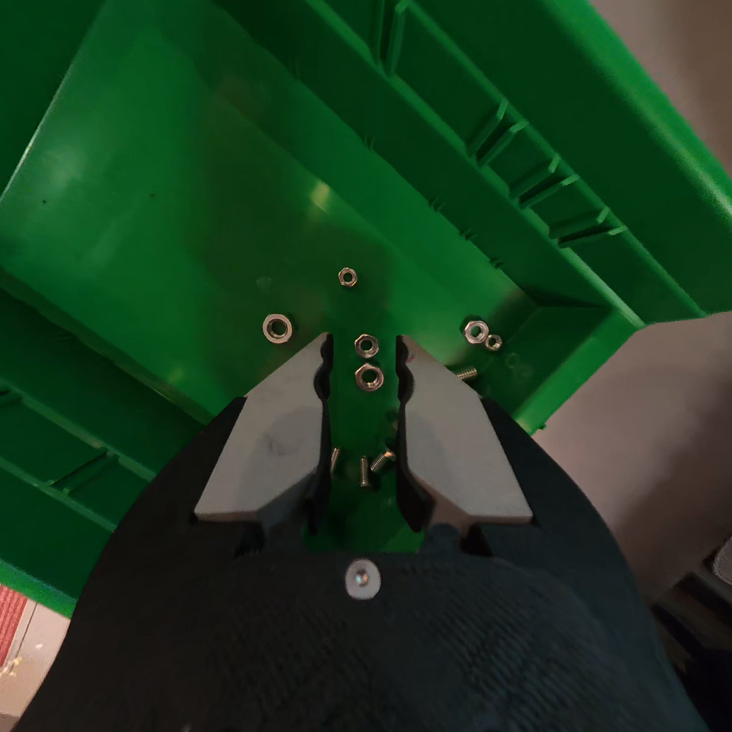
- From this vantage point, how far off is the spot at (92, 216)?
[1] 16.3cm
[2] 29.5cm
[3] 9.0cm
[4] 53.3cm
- 1
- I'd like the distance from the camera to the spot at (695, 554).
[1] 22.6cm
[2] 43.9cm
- 1
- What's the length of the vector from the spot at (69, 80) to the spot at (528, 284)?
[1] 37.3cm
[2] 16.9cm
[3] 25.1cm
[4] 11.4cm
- 3
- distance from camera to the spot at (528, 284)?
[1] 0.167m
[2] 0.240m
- 1
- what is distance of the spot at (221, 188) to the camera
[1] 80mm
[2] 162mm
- 2
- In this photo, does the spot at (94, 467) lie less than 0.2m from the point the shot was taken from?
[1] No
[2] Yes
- 2
